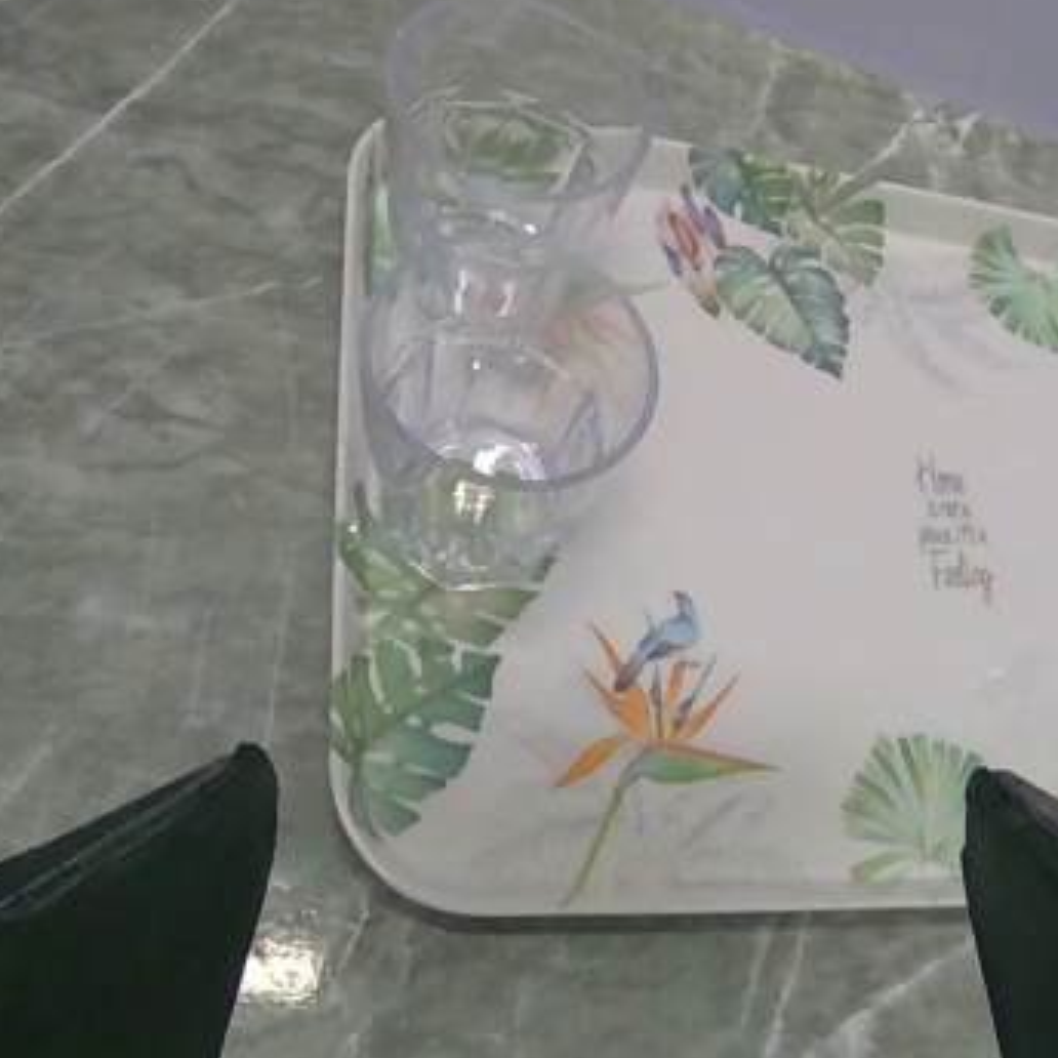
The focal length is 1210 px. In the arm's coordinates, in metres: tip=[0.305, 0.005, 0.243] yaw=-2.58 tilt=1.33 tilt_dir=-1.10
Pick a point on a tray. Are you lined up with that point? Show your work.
Tray: pixel (970, 462)
Going straight down, the gripper lands at: (384, 1026)
Gap right in the image ≈ 0.208 m
Gap up in the image ≈ 0.229 m
Image right, in the arm's axes = (cos(yaw), sin(yaw)) = (cos(-2.58), sin(-2.58)) = (-0.846, -0.533)
Image up, in the arm's axes = (-sin(yaw), cos(yaw)) = (0.533, -0.846)
Move = gap right * image right + gap up * image up = 0.208 * (-0.846, -0.533) + 0.229 * (0.533, -0.846) = (-0.054, -0.305) m
New position = tip + move = (0.305, 0.005) + (-0.054, -0.305) = (0.251, -0.300) m
Distance to move = sqrt((-0.054)^2 + (-0.305)^2) = 0.310 m
Lined up (within 0.02 m)? 0.310 >= 0.02, so no
